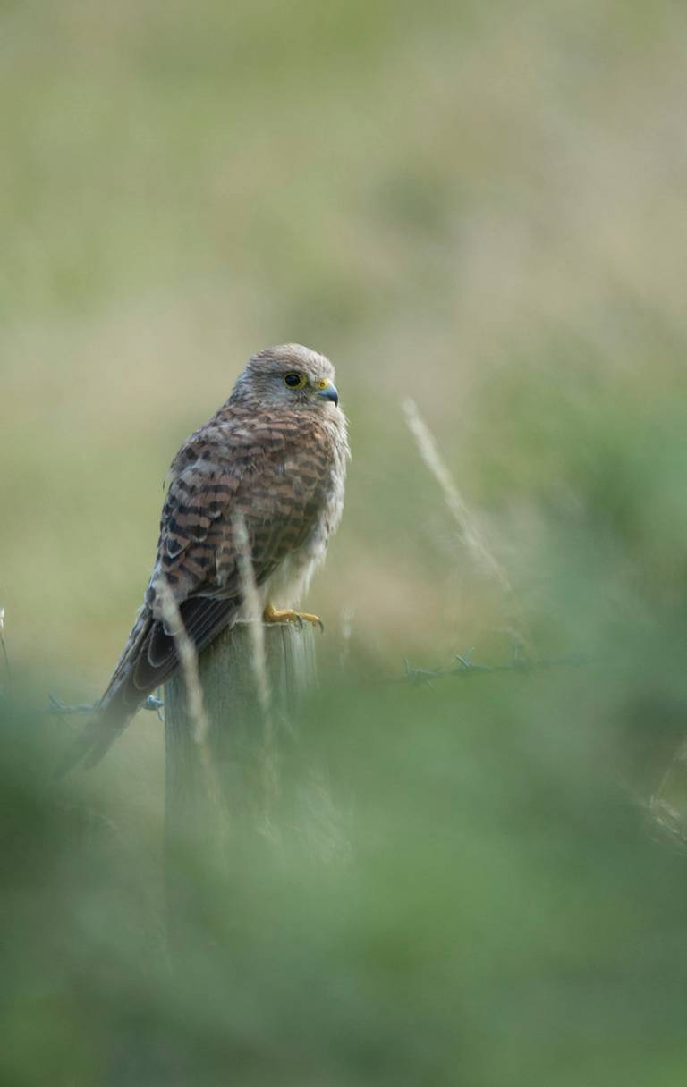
<question>I'm wondering how far the dry grass stalk located at [257, 663] is from point [665, 894].
A) 24 in
B) 17 in
C) 36 in
D) 52 in</question>
<answer>B) 17 in</answer>
<question>I'm wondering how far point [469, 871] is from point [628, 720].
A) 9 in
B) 5 in
C) 1 in
D) 2 in</question>
<answer>B) 5 in</answer>
<question>camera to the dry grass stalk located at [257, 663] distance pls
A) 57 in
B) 105 in</question>
<answer>A) 57 in</answer>
<question>For this image, determine the depth of point [470, 814].
A) 43 in
B) 71 in</question>
<answer>A) 43 in</answer>
<question>camera to point [665, 894] distance pls
A) 178 in
B) 88 in
C) 43 in</question>
<answer>C) 43 in</answer>
<question>What's the distance to point [469, 871] from the camera position?
A) 16 in
B) 70 in
C) 26 in
D) 43 in</question>
<answer>D) 43 in</answer>
<question>How far off is point [628, 720] from whoever took this picture?
A) 45 in
B) 78 in</question>
<answer>A) 45 in</answer>
